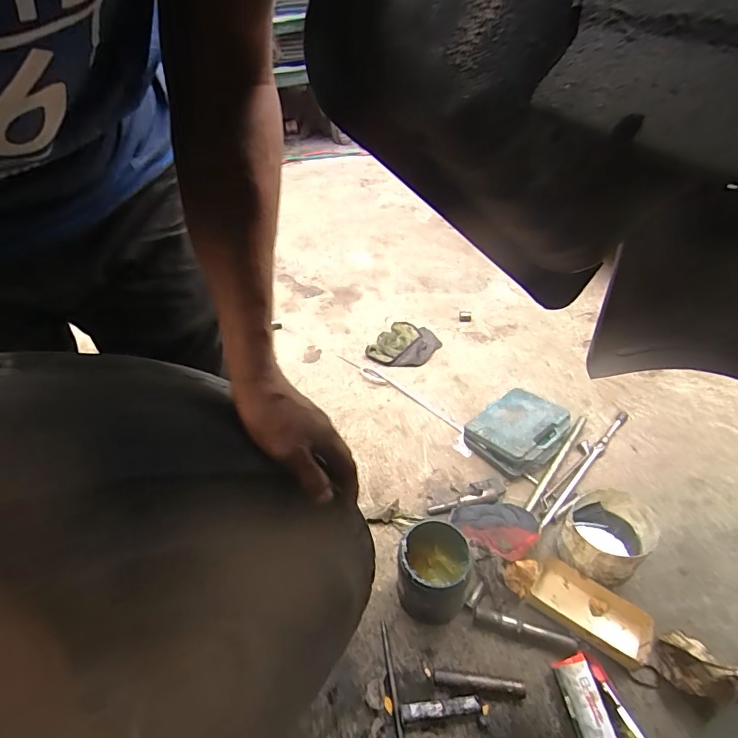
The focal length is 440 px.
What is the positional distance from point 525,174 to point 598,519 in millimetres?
870

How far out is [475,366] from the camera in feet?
4.58

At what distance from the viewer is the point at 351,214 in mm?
2102

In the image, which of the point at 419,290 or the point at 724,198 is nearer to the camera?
the point at 724,198

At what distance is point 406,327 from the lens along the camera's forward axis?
146.8cm

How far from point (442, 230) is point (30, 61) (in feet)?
6.29

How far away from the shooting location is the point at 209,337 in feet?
1.74

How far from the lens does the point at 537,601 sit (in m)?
0.88

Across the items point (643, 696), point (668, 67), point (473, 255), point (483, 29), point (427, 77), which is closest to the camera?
point (668, 67)

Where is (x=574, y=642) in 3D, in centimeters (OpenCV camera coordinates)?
(38.4, 51.0, 82.8)

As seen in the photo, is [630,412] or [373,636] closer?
[373,636]

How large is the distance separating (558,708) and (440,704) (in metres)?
0.21

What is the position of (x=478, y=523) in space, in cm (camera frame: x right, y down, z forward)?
(24.0, 33.9, 97.2)

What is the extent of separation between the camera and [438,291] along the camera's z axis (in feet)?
5.54

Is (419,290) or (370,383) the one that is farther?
(419,290)

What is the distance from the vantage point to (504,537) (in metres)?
0.94

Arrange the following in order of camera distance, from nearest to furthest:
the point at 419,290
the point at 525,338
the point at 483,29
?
the point at 483,29 < the point at 525,338 < the point at 419,290

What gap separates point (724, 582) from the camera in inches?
35.83

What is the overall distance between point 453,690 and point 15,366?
84.0 cm

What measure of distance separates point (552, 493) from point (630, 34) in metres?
1.03

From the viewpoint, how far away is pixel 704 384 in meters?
1.30

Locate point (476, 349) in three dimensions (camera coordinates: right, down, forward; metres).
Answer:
(0.351, -0.062, 1.440)

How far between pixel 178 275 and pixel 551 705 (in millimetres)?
911
